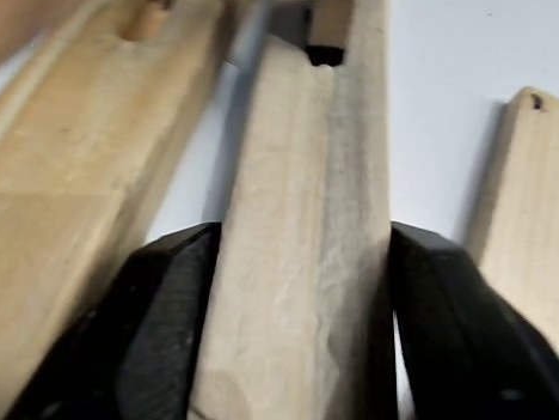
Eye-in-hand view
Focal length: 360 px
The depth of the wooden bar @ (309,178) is 98 millimeters.
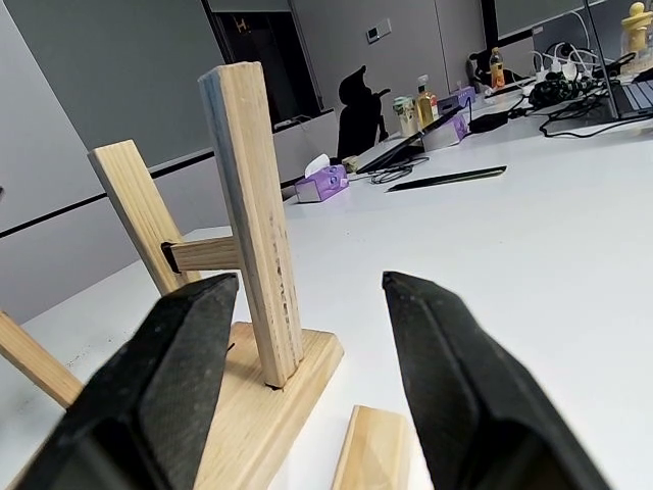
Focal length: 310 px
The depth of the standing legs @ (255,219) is 185 millimeters.
